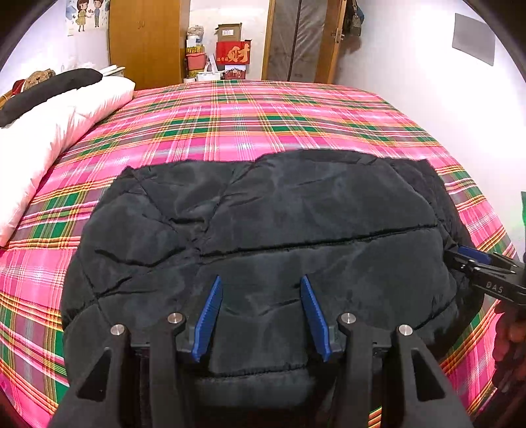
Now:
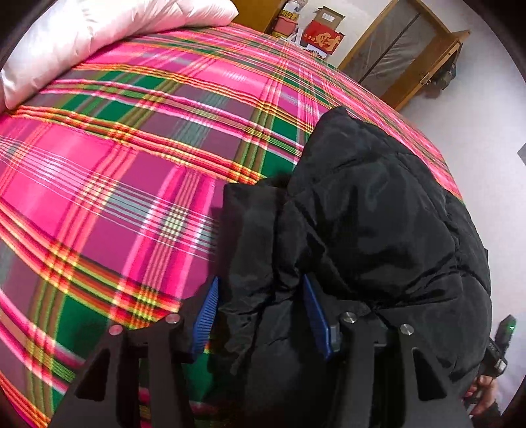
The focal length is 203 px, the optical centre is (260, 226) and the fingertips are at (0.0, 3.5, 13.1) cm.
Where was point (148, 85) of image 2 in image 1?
[71, 202]
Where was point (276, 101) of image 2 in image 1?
[149, 163]
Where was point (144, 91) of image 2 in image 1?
[69, 208]
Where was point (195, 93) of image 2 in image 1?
[95, 194]
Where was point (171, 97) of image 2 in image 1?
[83, 205]
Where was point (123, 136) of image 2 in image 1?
[64, 244]
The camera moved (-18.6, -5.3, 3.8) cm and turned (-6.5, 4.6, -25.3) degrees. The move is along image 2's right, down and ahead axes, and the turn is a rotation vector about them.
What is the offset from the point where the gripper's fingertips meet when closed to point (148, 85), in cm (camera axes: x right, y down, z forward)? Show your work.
Match in image 1: (71, 202)
Lens distortion: too large to triangulate
Depth ≈ 18.3 cm
Right of the camera ≈ -14.3 cm
Down from the camera ≈ -18.1 cm
Offset = (right, down, depth) − fingertips = (-14.3, -18.1, 18.3) − (0.0, 3.5, 13.1) = (-14.3, -21.6, 5.2) cm
Between the fingers? no
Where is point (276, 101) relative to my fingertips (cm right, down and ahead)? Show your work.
Match in image 1: (149, 163)
Lens distortion: too large to triangulate
Depth ≈ 26.5 cm
Right of the camera ≈ 2.4 cm
Down from the camera ≈ -19.0 cm
Offset = (right, down, depth) − fingertips = (2.4, -19.0, 26.5) − (0.0, 3.5, 13.1) = (2.4, -22.5, 13.4) cm
Between the fingers? no
